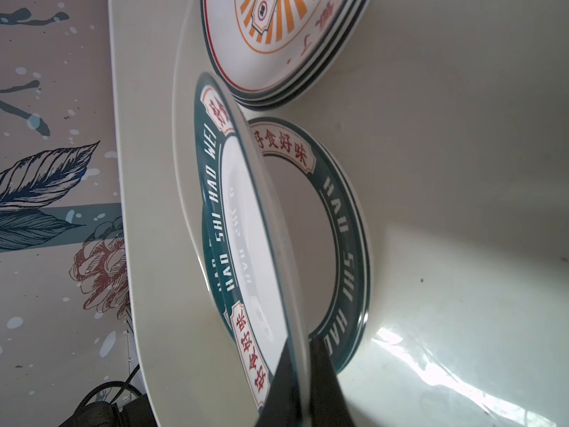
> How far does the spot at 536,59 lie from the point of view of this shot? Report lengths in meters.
0.08m
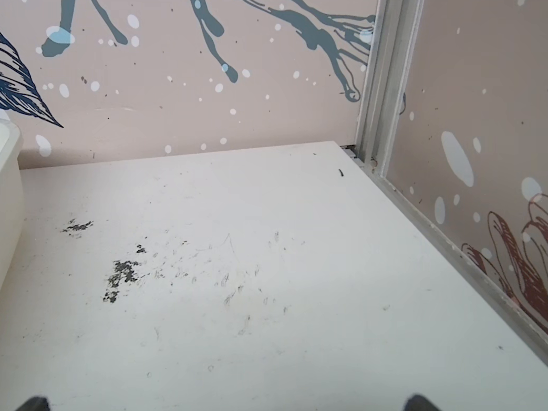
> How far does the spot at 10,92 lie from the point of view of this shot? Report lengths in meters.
0.40m
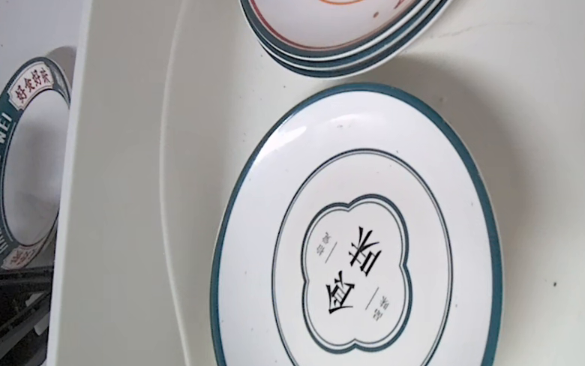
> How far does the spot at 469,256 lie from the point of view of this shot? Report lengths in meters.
0.20m
